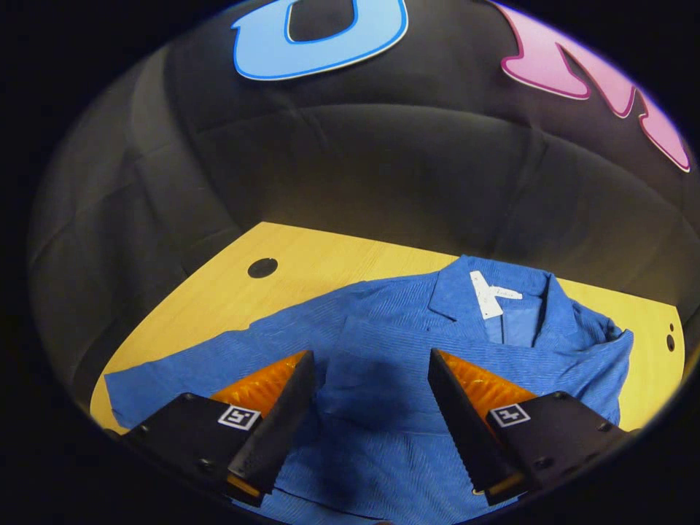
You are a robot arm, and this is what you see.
The distance from the camera to the point at (180,200) minus the distance to the point at (326,346) comes out to 25.5 cm.
Comparing the point at (237,254) and the point at (373,325), the smaller distance from the camera belongs to the point at (373,325).
The camera is separated from the open collar seen at (506,292) by 27.4 cm.
The distance from the camera to the point at (235,329) is 28.0 cm.
The point at (325,238) has a depth from the camera of 44.8 cm.
The camera sees the point at (372,406) at a depth of 18.0 cm.
